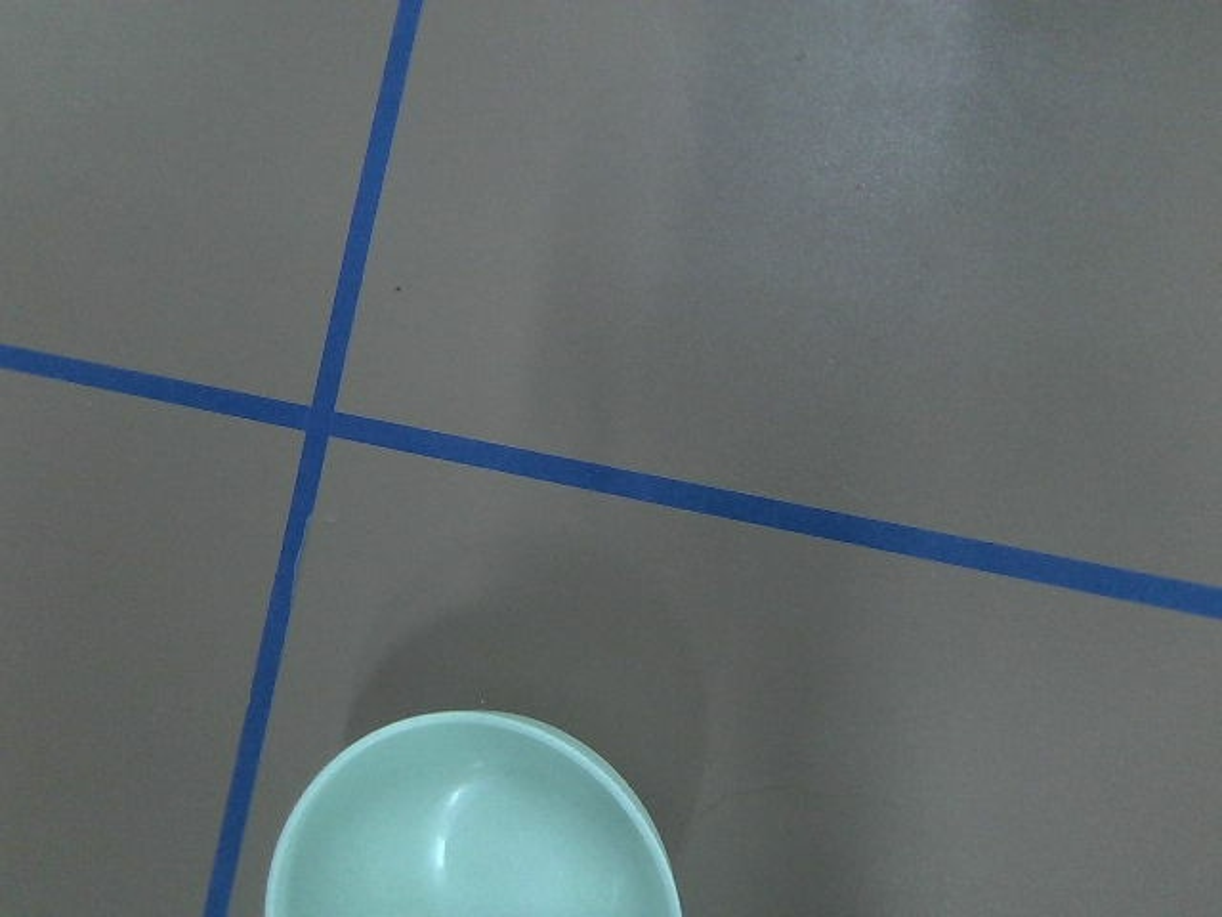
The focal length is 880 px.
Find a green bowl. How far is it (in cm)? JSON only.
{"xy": [472, 812], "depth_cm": 32.0}
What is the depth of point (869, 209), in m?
0.315
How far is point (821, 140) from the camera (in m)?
0.319
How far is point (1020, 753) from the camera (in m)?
0.297
